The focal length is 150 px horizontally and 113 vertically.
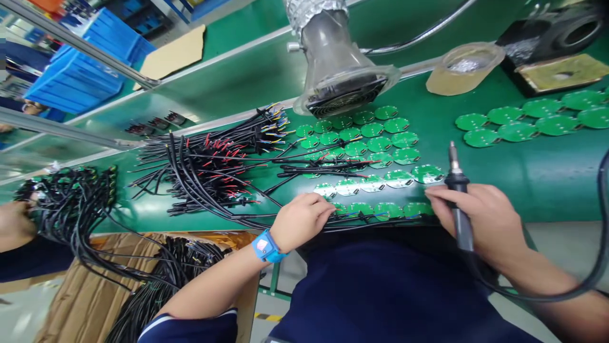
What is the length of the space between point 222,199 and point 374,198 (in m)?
0.33

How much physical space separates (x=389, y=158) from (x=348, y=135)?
0.342 feet

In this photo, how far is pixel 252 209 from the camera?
35.6 centimetres

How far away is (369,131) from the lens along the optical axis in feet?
1.01

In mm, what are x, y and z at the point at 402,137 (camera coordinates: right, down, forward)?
(182, -95, 286)

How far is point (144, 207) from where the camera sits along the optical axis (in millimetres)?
562

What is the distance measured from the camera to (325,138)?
335mm

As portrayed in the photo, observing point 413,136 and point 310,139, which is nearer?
point 413,136

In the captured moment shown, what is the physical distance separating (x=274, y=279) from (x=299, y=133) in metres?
1.12

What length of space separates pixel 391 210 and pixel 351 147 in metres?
0.17

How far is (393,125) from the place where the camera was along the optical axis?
0.30 metres

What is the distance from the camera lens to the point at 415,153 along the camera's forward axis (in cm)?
27.0

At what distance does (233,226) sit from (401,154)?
0.56 metres

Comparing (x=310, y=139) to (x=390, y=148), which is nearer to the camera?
(x=390, y=148)

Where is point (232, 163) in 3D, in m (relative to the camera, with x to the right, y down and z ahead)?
(-0.177, -0.035, 0.356)

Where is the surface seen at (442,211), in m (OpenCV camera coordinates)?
(0.182, 0.065, 0.200)

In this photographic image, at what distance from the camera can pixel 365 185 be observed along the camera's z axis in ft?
0.91

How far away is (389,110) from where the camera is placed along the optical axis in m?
0.31

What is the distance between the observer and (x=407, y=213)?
0.803 ft

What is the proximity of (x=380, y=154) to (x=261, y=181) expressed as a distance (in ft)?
0.89
